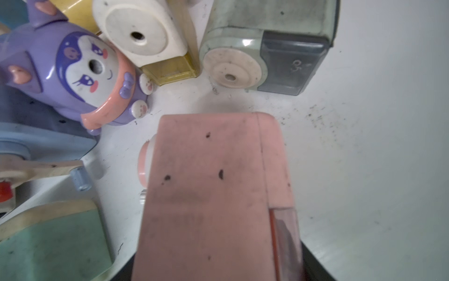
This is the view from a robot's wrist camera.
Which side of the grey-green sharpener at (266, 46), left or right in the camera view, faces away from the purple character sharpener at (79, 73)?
right
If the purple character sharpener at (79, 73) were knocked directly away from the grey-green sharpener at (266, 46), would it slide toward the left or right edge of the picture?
left
